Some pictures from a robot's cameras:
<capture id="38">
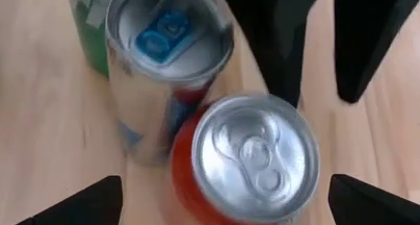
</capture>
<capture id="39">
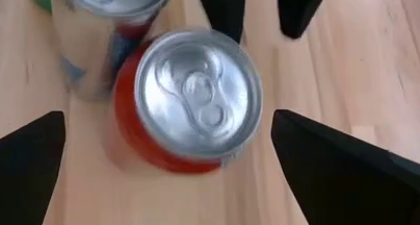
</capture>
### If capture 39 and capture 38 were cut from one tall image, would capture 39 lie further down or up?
down

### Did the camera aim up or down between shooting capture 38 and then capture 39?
down

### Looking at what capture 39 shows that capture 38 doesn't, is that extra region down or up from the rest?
down

